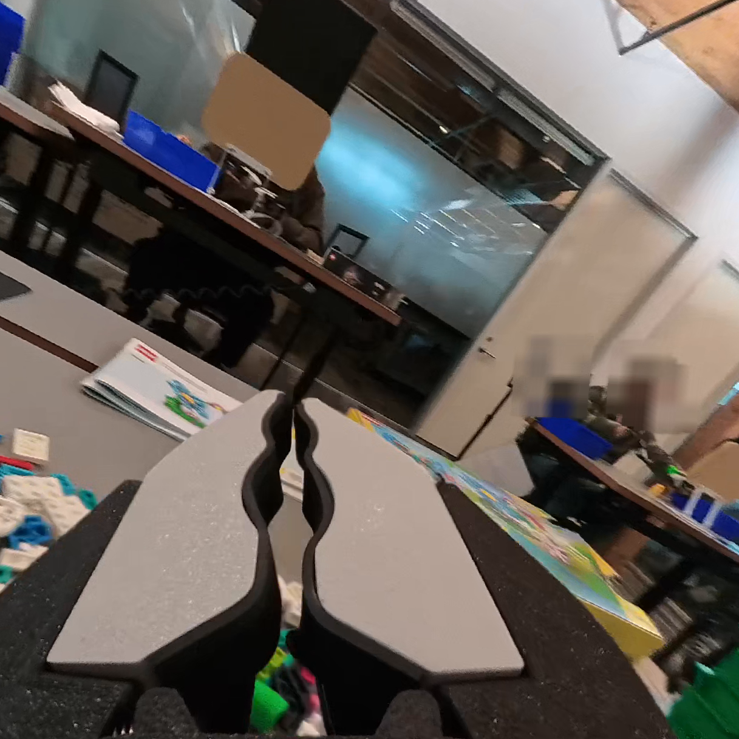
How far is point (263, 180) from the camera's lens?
5.211 ft

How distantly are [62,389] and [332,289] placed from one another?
1.40 m

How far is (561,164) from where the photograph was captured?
4035 millimetres

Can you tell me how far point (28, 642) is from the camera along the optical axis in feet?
0.18

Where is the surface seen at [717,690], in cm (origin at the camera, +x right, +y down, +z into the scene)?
(15.7, 14.9, 23.5)

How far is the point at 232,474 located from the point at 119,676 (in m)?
0.04

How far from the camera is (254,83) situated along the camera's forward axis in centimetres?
145.9

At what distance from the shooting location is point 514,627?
68 millimetres

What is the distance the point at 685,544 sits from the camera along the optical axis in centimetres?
238.9

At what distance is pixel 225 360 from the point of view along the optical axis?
7.432ft

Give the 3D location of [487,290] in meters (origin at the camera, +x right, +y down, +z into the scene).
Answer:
(0.865, -0.581, 4.180)

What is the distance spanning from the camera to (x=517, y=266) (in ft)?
13.70

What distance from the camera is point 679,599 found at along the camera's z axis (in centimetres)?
334.5

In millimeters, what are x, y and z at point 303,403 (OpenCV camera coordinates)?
(-17, 9, 118)
